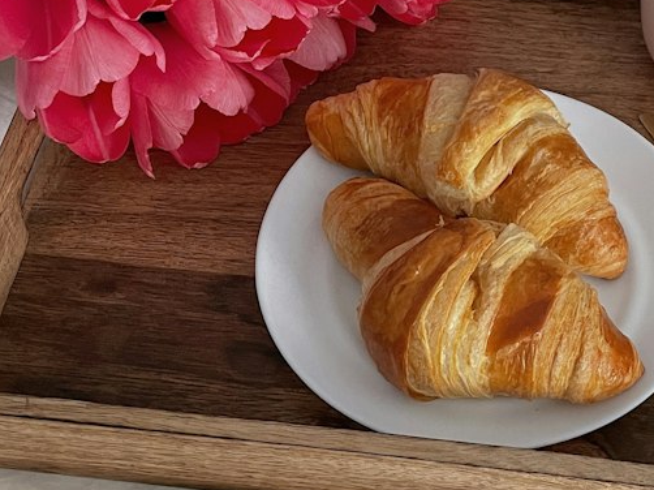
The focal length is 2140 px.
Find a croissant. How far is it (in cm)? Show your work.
Position in the image: (480, 157)
Edges: (319, 100), (625, 236)
Size in pixels = sqrt((625 - 319)**2 + (236 - 100)**2) = 335 px
Physical size ~ 13.2 cm
Distance from the camera = focal length * physical size / size in pixels = 2140 * 13.2 / 335 = 84.3 cm
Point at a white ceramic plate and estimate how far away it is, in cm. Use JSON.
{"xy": [508, 424], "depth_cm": 80.0}
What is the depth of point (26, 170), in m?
0.892
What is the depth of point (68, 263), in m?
0.878
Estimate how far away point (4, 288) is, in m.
0.868
